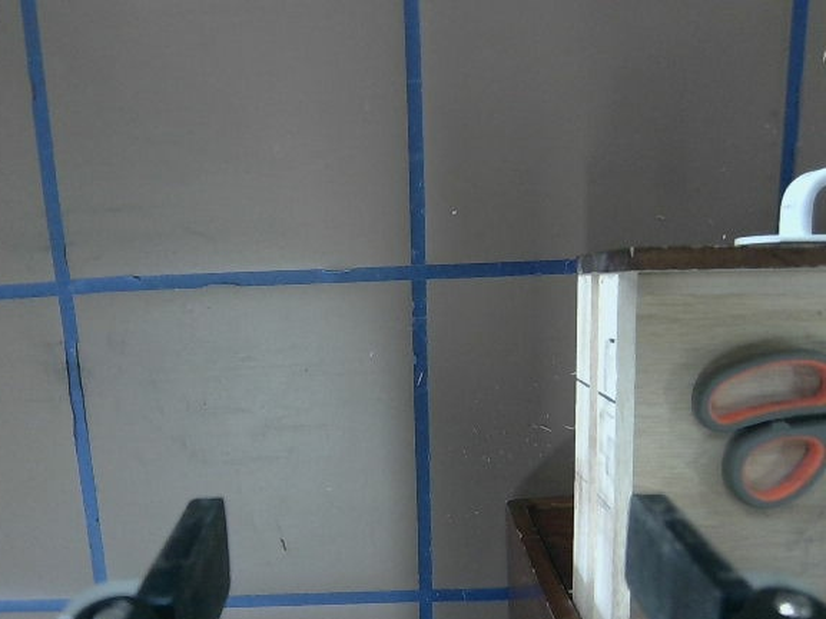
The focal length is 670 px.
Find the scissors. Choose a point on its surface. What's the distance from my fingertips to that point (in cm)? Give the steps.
Where the fingertips would meet: pixel (427, 503), depth ≈ 15.9 cm
Scissors: pixel (766, 399), depth ≈ 33.3 cm
Forward = object depth − fingertip depth = 33.3 − 15.9 = 17.4 cm
Right of the fingertips ≈ 18.2 cm
Down from the fingertips ≈ -1.0 cm
Distance = √(forward² + right² + down²) = √(17.4² + 18.2² + (-1.0)²) = 25.2 cm
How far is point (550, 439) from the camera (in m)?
0.461
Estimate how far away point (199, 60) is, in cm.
41.9
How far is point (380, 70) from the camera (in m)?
0.418
